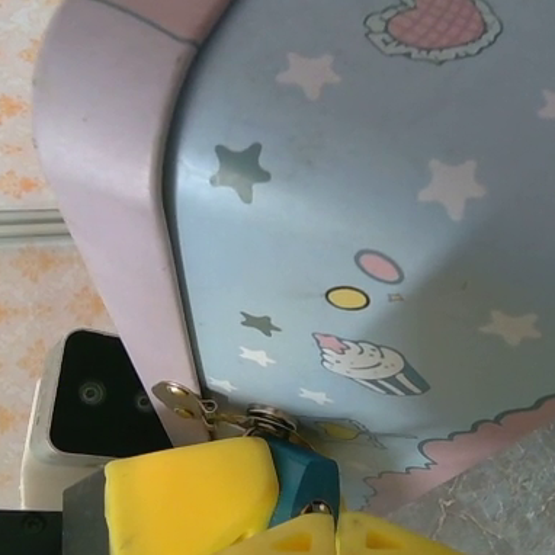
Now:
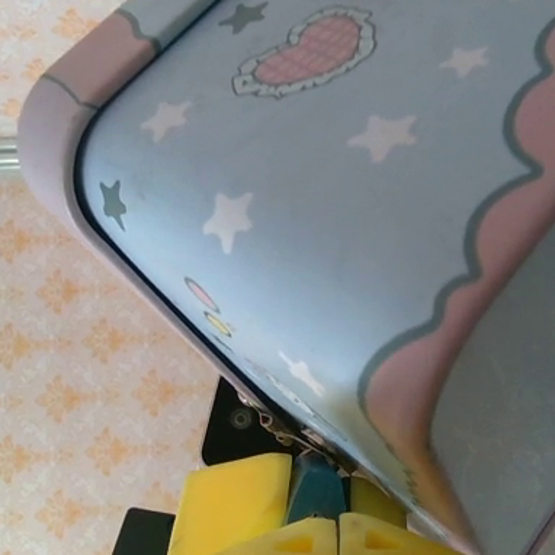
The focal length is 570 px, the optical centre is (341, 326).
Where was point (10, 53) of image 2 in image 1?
out of view
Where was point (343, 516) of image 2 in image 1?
on the gripper
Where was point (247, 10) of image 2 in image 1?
out of view
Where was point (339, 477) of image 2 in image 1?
on the gripper
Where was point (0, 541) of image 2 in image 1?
out of view
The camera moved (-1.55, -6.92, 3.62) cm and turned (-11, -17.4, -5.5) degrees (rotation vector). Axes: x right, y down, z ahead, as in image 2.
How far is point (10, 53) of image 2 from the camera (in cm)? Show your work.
In image 1: out of view, so can't triangulate
Depth ≈ 58.2 cm
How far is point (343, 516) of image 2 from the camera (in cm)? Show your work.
In image 1: it moves with the camera, so can't triangulate
Depth ≈ 8.8 cm
